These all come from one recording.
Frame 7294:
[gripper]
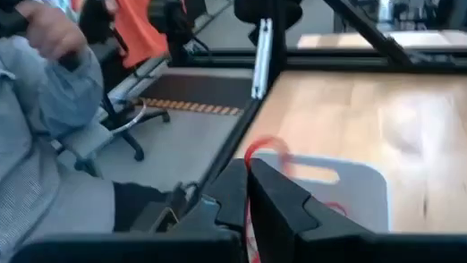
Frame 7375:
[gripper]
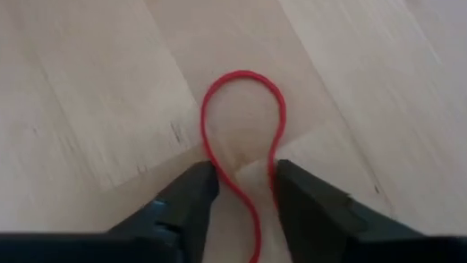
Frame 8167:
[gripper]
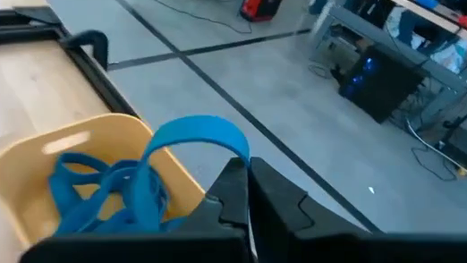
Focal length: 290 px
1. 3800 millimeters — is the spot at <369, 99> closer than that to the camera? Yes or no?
Yes
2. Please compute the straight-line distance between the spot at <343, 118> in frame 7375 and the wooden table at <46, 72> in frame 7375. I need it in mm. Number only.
106
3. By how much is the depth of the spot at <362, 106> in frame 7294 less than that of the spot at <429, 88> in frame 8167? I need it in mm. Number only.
2056
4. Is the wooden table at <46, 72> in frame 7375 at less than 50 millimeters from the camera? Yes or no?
No
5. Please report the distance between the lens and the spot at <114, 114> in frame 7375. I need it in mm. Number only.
99
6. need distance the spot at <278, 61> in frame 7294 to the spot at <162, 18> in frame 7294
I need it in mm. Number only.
275
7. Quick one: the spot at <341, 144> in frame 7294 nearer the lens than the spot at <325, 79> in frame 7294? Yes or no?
Yes
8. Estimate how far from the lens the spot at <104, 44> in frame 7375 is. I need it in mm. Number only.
100
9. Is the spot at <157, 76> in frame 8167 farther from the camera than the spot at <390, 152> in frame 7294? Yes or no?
Yes
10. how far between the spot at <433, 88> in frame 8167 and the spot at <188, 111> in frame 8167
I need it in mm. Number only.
2126
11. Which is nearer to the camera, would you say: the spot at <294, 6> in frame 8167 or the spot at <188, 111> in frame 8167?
spot at <188, 111> in frame 8167
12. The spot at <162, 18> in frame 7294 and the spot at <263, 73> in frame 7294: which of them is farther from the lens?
spot at <162, 18> in frame 7294
